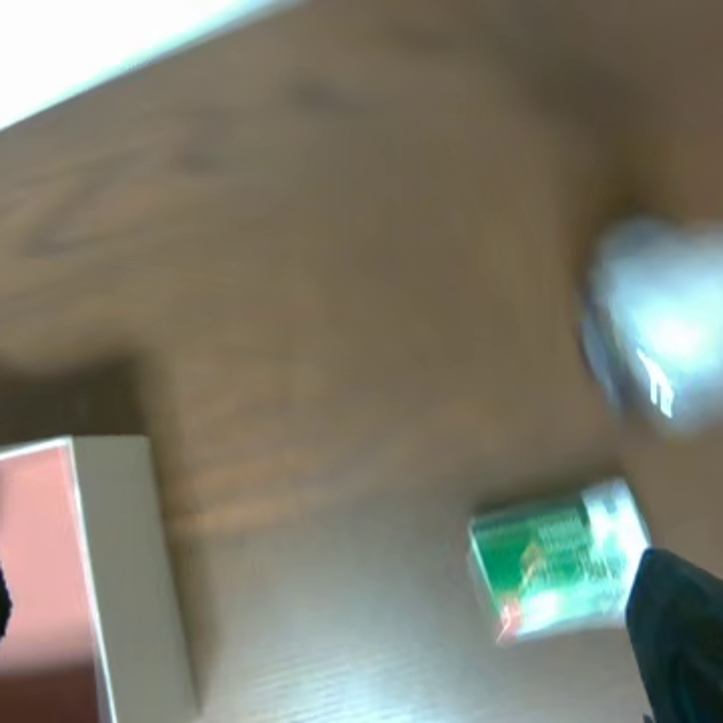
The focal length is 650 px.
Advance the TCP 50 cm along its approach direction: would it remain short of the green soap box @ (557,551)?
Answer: no
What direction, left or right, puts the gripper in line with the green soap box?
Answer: right
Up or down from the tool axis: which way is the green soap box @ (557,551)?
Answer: down
